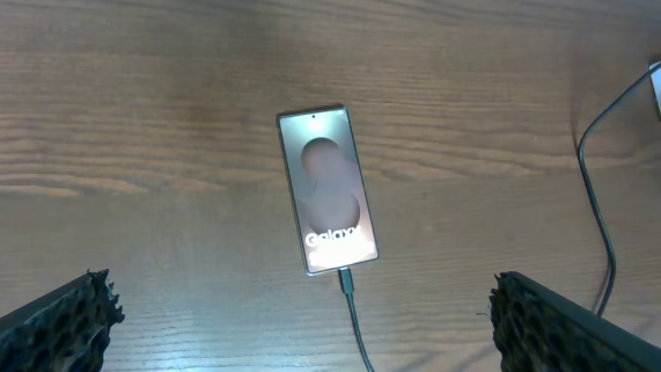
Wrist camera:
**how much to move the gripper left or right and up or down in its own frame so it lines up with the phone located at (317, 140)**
You'd move 1.0 in right and 3.1 in down.

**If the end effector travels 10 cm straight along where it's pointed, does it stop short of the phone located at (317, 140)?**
Yes

